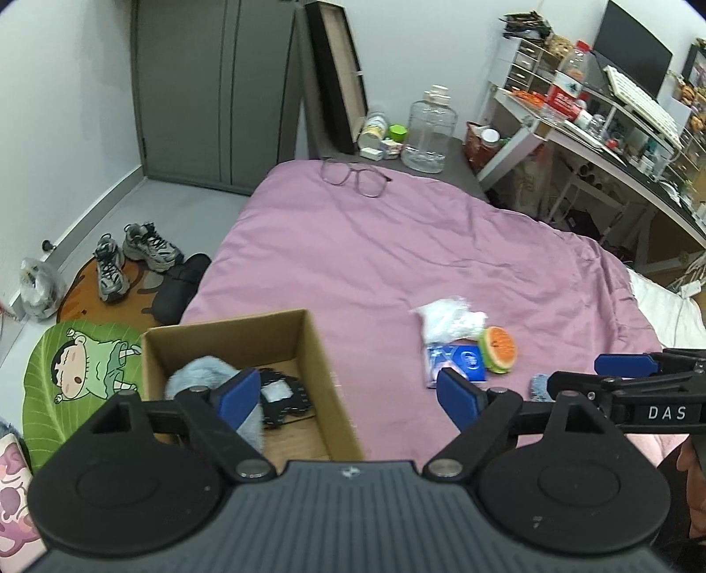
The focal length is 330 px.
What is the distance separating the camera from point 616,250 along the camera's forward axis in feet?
3.267

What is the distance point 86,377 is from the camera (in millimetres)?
687

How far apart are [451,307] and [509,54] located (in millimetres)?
839

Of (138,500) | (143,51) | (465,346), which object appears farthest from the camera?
(143,51)

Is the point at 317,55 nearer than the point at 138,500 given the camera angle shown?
No

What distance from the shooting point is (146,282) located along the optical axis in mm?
945

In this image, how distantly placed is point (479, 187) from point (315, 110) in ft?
1.552

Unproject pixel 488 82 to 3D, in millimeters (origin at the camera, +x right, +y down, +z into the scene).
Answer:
(463, -706, 859)

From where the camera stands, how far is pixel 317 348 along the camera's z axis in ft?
0.926

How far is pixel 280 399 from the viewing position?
0.308 m

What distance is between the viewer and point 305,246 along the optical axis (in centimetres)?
48.7

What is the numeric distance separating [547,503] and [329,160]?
661 millimetres

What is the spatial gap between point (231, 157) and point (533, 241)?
117.8 centimetres

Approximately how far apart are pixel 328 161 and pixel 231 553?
0.661 metres

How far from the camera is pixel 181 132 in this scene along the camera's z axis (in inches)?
45.75

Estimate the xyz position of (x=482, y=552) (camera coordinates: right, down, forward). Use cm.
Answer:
(2.1, 4.1, 3.6)

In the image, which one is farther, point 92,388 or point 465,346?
point 92,388

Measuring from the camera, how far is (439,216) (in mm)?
601

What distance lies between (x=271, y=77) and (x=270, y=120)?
17.9 cm

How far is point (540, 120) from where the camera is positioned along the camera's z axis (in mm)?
533

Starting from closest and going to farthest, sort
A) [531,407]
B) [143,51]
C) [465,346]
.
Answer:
[531,407] < [465,346] < [143,51]

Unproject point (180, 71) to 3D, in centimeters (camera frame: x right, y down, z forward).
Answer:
(-66.8, -88.4, 95.5)

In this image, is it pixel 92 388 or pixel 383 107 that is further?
pixel 383 107
